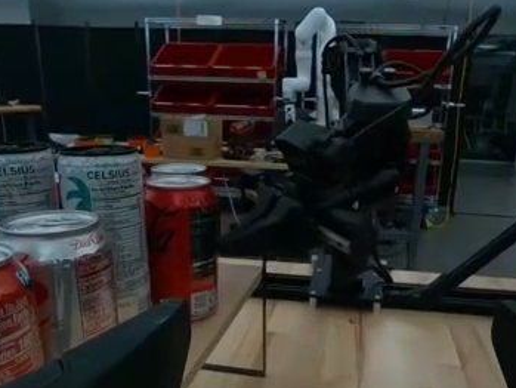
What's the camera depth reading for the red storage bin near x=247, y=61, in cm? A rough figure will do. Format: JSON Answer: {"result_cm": 368}
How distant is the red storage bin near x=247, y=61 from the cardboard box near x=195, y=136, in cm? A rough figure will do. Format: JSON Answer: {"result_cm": 121}
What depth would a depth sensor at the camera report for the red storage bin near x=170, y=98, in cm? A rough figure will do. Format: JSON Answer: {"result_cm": 372}
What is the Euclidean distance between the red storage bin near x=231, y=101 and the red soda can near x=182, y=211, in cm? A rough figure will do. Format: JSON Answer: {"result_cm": 352}
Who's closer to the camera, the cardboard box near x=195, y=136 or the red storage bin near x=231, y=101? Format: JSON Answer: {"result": "cardboard box"}
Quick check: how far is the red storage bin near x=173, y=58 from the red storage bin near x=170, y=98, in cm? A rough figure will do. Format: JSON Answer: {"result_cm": 30}
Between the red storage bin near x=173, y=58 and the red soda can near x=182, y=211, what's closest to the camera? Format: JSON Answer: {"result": "red soda can"}
